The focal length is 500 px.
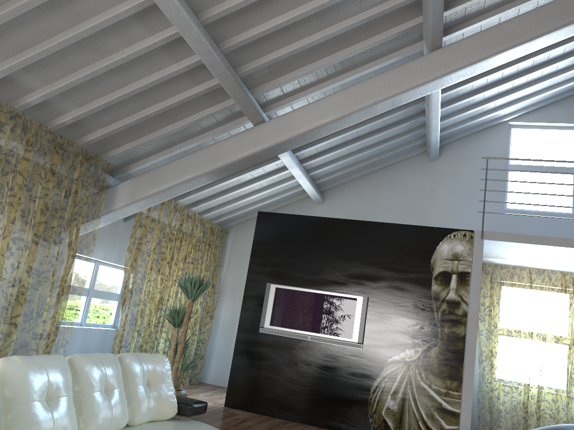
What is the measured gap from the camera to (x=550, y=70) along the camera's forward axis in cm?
691

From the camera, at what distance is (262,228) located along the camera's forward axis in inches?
269

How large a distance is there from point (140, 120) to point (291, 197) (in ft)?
12.5

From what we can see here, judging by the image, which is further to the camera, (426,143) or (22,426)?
(426,143)

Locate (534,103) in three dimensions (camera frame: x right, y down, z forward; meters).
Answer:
(3.88, -1.75, 7.80)

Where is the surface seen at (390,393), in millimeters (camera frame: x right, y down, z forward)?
(1227, 2113, 5864)

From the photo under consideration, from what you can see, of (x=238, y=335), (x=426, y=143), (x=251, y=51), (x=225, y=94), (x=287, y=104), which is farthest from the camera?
(x=426, y=143)

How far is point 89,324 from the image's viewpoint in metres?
7.00

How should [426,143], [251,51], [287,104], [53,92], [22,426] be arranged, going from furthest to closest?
1. [426,143]
2. [287,104]
3. [251,51]
4. [53,92]
5. [22,426]

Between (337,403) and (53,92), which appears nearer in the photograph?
(53,92)

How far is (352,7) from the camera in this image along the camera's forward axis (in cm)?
455

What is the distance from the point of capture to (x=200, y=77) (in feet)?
15.9

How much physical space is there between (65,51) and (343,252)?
12.9ft

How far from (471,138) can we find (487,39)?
3.29 metres

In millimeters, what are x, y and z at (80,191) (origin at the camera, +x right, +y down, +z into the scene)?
(-4207, -487, 10152)

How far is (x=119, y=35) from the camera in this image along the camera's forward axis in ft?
13.3

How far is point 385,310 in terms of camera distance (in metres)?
6.12

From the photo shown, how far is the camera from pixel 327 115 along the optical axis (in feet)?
17.1

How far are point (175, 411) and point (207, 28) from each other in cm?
306

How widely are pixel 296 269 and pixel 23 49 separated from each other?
13.1 feet

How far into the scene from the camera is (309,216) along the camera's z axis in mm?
6696

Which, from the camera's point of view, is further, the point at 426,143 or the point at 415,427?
the point at 426,143

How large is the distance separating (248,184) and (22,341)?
17.0 ft
